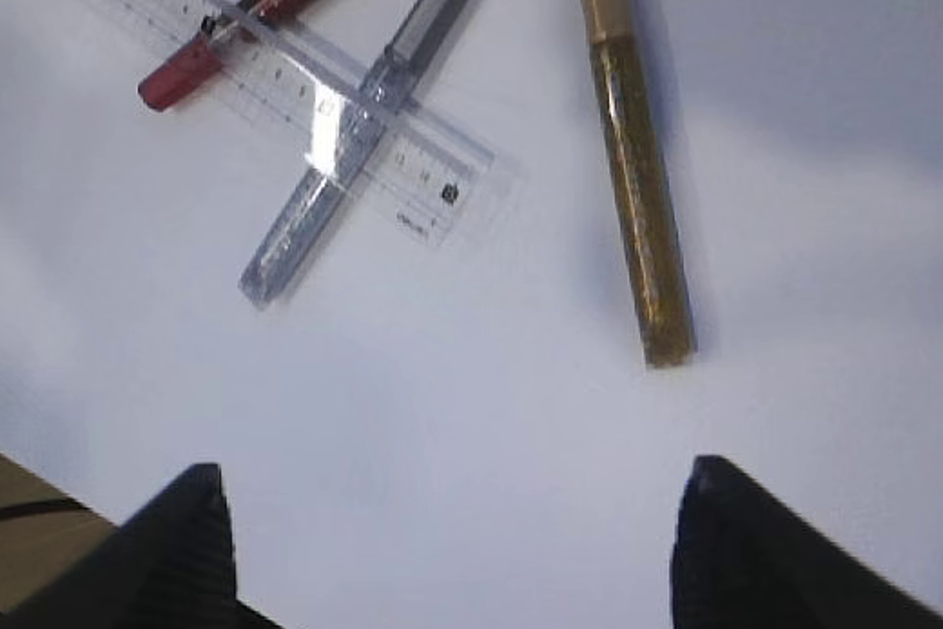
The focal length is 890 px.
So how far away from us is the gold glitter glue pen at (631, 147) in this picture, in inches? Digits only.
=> 10.3
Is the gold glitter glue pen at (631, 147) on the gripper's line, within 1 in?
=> no
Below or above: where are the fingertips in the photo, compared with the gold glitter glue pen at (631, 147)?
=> below
